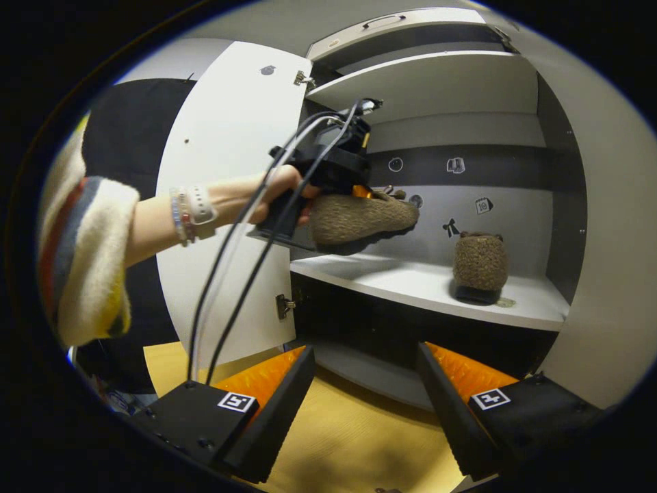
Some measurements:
Q: distance camera the surface at (273, 345)
A: 0.407 metres
Q: please estimate depth for the surface at (433, 107)
A: 0.398 metres
Q: Tell me how far into the scene the surface at (255, 133) sits, measured from the camera.
A: 0.350 metres
Q: Out of the surface at (175, 260) and the surface at (465, 400), which one is the farther away?
A: the surface at (175, 260)
Q: Between the surface at (475, 301) and the surface at (192, 148), which is at greater depth?
A: the surface at (192, 148)
Q: Distance of the surface at (192, 148) relative to the surface at (433, 107)?
A: 0.541 metres
